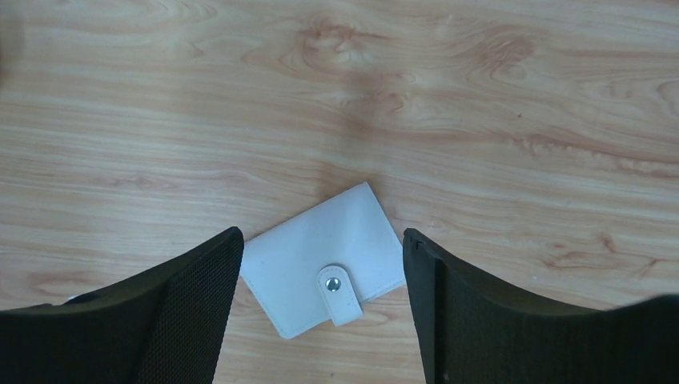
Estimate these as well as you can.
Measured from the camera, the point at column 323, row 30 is 22 centimetres away.
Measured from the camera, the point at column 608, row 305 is 26 centimetres away.
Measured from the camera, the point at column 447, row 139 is 24 centimetres away.
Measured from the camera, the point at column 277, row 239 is 23 centimetres away.
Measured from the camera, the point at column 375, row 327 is 26 centimetres away.
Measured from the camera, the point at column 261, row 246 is 23 centimetres away.
